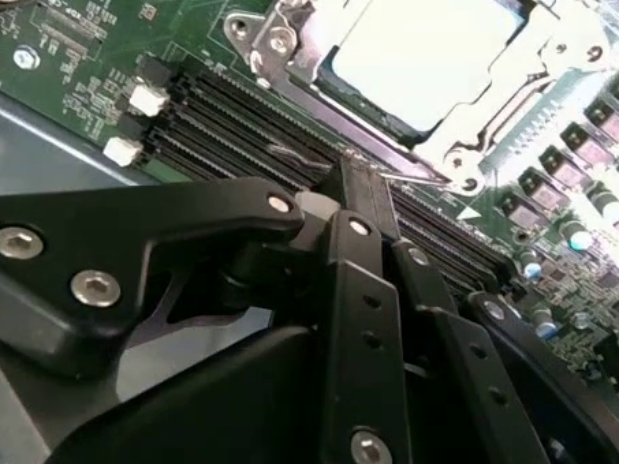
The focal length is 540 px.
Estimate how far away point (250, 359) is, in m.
0.08
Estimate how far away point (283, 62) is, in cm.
16.8
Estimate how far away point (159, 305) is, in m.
0.10
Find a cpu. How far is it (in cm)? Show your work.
Location: (425, 32)
Endpoints: (370, 4), (484, 85)
Apparent size = sqrt((484 - 370)**2 + (85 - 4)**2) = 140 px
Physical size ~ 4.3 cm
Distance from the camera = focal length * physical size / apparent size = 540 * 4.3 / 140 = 16.6 cm
